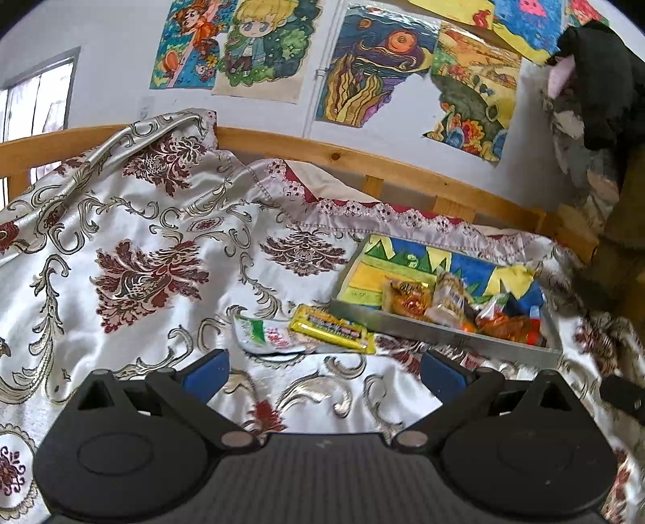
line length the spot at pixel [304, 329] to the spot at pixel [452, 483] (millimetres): 315
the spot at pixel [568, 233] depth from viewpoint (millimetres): 604
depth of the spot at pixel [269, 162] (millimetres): 593
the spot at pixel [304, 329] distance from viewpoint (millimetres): 354
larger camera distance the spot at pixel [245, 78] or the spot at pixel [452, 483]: spot at pixel [245, 78]
